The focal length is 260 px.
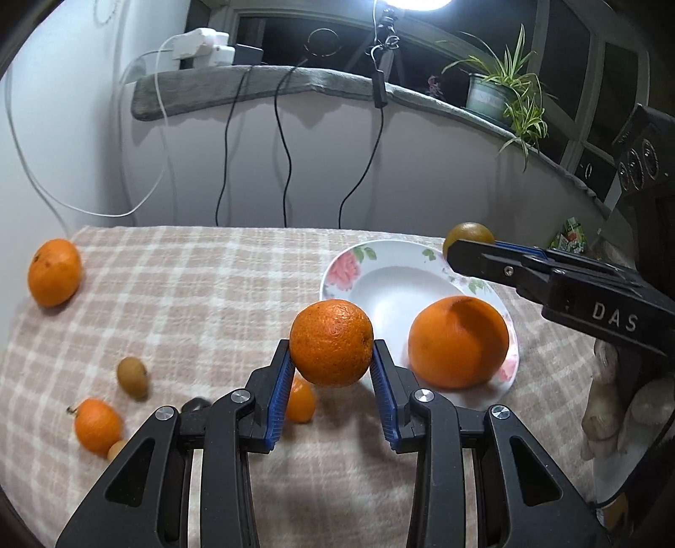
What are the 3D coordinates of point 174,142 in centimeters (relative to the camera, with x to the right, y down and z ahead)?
(-26.6, -23.2, 33.2)

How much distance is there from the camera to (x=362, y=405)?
158 mm

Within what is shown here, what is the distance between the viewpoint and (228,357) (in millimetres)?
166

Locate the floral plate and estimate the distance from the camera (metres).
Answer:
[380,269], 0.235 metres

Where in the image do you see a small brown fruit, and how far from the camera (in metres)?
(132, 377), 0.119 metres

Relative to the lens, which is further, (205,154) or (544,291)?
(205,154)

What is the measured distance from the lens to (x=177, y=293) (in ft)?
0.642

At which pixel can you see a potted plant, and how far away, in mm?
(502,90), 354 mm

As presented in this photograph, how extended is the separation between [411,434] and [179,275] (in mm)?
225

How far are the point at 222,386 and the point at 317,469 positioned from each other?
80 millimetres

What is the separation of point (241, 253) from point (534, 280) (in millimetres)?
240

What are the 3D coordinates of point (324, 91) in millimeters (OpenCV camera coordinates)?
(-12, -284, 315)

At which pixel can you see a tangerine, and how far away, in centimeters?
[331,342], 9.5 centimeters

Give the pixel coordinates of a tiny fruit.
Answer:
[116, 449]

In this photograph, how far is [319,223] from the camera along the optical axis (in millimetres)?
501

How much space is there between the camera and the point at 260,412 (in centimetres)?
7.2

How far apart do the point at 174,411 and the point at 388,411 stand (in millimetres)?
70

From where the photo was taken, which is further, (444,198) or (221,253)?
(444,198)

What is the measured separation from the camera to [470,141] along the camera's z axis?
0.406 metres

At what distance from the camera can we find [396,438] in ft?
0.214

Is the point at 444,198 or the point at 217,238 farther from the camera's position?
the point at 444,198

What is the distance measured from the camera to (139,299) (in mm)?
181
